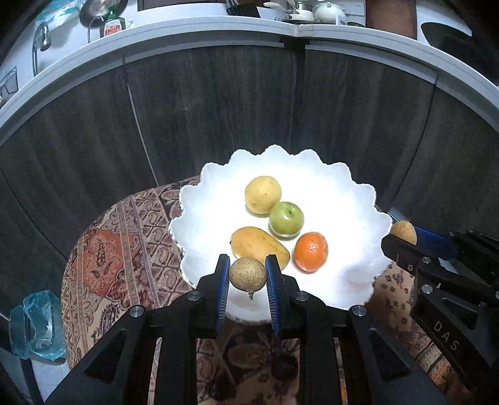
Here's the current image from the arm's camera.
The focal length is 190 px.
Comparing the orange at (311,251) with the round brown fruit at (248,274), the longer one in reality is the orange.
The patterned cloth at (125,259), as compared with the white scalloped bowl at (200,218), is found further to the left in the image.
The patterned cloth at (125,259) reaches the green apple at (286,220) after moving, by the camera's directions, 23.7 cm right, 6.2 cm up and 0.5 cm back.
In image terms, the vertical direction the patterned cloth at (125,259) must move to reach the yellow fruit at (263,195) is up.
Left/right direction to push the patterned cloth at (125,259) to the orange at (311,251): right.
